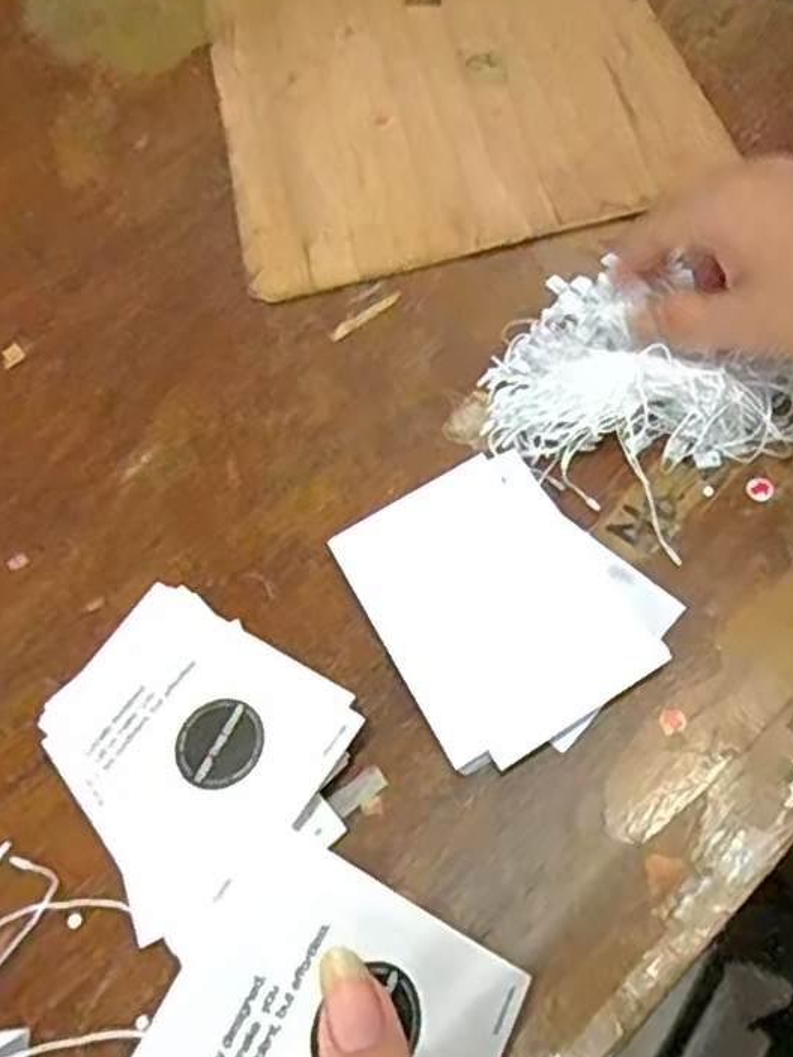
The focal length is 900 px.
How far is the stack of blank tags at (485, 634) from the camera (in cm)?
33.5
